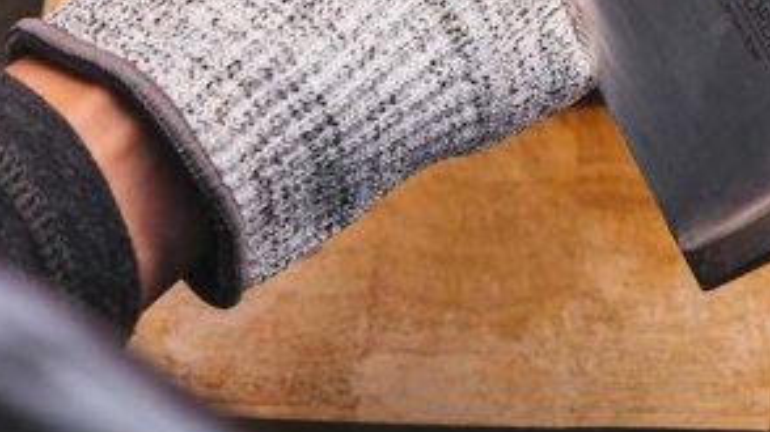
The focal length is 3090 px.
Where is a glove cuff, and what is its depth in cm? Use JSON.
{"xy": [171, 126], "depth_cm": 71.7}
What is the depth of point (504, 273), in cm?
83.3
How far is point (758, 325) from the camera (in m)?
0.82
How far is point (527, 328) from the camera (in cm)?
82.2
